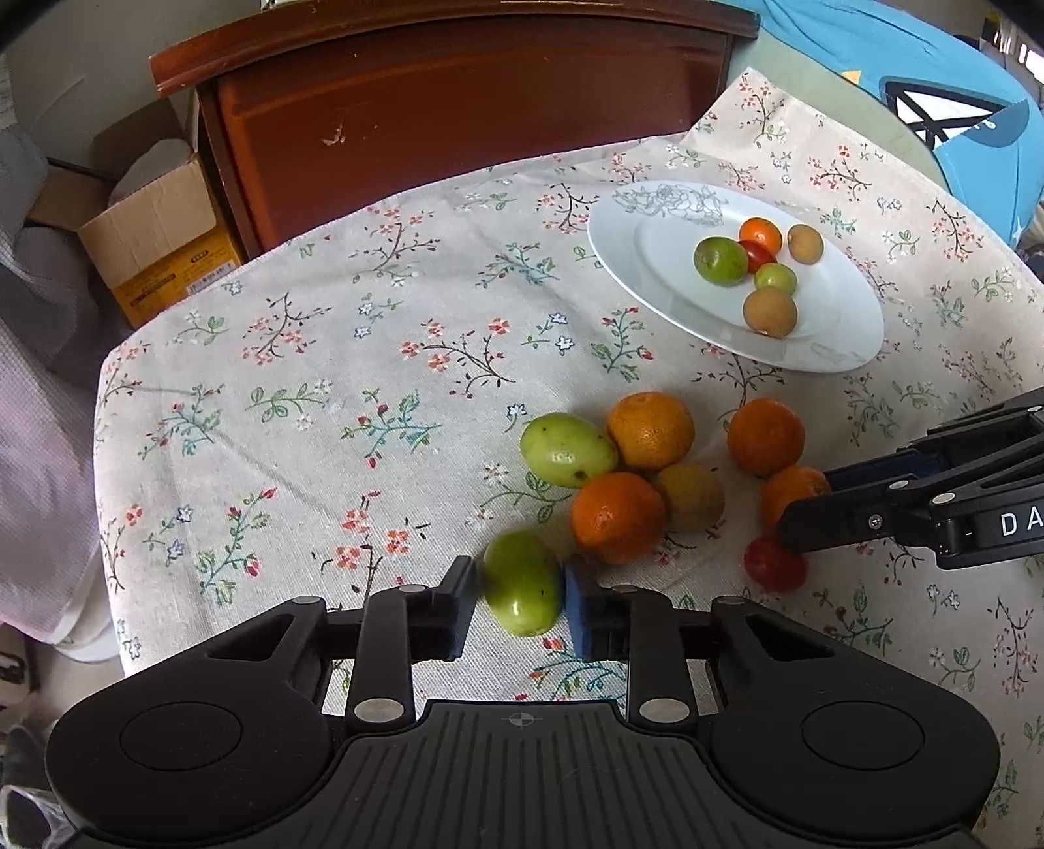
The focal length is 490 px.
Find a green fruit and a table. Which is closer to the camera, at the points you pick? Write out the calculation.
Green fruit: pixel (522, 583), depth ≈ 14.2 cm
Table: pixel (294, 425), depth ≈ 20.4 cm
Compare the depths: 14.2 < 20.4
Closer: green fruit
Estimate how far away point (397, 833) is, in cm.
3.7
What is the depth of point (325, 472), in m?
0.19
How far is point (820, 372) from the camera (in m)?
0.21
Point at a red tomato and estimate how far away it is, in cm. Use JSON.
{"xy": [775, 565], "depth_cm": 15.8}
